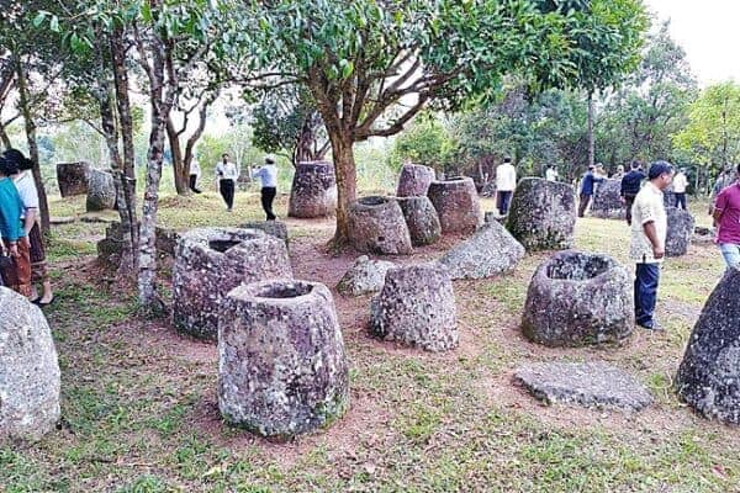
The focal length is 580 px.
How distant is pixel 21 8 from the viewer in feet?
24.2

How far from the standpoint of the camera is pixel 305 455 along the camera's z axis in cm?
363

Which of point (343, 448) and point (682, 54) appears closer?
point (343, 448)

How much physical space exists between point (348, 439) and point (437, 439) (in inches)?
23.5

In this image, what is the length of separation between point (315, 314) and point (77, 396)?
2019 mm

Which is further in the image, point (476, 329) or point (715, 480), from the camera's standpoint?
point (476, 329)

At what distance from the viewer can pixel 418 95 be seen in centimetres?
892

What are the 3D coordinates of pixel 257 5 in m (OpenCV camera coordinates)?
(-1.01, -2.16, 5.18)

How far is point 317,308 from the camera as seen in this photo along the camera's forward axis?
3799 mm

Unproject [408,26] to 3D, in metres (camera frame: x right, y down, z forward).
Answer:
(0.43, -2.41, 6.33)

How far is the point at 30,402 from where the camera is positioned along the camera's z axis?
11.9 feet

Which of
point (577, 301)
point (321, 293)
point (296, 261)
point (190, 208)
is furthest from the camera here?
point (190, 208)

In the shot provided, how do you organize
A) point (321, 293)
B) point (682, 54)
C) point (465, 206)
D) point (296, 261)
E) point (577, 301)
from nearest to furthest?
point (321, 293) < point (577, 301) < point (296, 261) < point (465, 206) < point (682, 54)

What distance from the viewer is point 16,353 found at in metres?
3.53

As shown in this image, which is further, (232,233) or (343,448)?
(232,233)

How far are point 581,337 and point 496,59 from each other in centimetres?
330

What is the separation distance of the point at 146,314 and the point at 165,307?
0.21 meters

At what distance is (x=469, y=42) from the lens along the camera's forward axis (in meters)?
6.50

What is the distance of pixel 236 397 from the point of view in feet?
12.4

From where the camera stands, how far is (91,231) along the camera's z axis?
11.6 metres

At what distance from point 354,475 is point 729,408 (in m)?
2.75

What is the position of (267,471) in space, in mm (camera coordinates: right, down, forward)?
(-619, 1352, 3473)

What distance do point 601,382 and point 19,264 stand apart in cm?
575
